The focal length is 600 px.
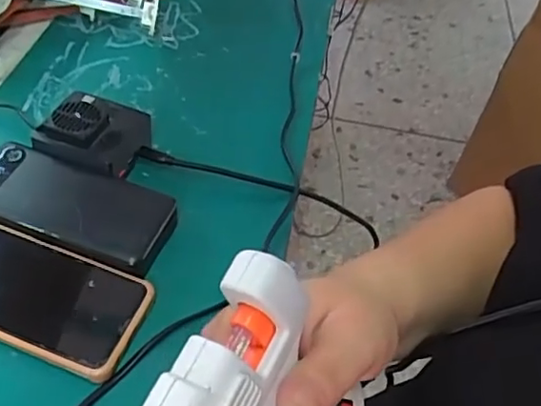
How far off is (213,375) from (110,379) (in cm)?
20.5

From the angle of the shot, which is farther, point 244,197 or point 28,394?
point 244,197

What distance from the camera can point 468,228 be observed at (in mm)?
369

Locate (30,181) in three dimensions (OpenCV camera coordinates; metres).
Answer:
(-0.185, -0.017, 0.445)

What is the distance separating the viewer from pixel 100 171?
0.46 m

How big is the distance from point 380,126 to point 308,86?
113.2cm

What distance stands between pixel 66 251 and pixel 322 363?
0.26 metres

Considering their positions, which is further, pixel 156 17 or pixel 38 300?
pixel 156 17

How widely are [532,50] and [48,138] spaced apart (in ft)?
3.21

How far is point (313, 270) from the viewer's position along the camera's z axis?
4.511 ft

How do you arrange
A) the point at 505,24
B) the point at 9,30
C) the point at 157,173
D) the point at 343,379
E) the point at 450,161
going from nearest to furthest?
the point at 343,379
the point at 157,173
the point at 9,30
the point at 450,161
the point at 505,24

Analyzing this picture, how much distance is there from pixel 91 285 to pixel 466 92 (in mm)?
1646

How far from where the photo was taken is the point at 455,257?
34.3 cm

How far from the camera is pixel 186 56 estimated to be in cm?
61.9

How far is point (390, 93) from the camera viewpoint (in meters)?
1.80

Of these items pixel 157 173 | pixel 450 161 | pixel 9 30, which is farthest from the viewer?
pixel 450 161

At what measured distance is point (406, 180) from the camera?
61.13 inches

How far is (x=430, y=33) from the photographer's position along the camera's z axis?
2.02 m

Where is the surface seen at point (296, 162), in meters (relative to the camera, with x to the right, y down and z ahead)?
(0.021, -0.035, 0.529)

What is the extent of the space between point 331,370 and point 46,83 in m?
0.45

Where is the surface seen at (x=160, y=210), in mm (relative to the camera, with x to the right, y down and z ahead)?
(-83, 5, 443)

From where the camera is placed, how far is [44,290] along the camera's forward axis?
0.40 meters
